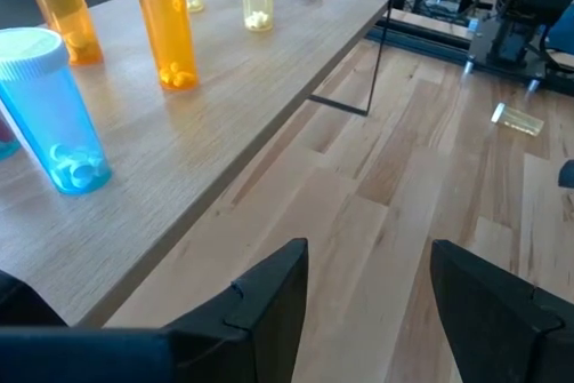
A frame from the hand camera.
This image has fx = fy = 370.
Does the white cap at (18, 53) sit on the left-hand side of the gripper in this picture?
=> Yes.
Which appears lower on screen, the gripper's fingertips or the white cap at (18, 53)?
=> In the photo, the gripper's fingertips appear lower than the white cap at (18, 53).
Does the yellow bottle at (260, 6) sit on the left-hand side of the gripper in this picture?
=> Yes.
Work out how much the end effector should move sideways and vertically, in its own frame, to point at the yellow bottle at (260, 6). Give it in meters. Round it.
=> You'd move 0.08m left and 0.09m up.
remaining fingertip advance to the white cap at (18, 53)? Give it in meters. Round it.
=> Close to 0.03m.
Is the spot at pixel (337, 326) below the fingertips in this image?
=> Yes.
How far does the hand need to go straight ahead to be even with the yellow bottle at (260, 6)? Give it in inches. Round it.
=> 9in forward.
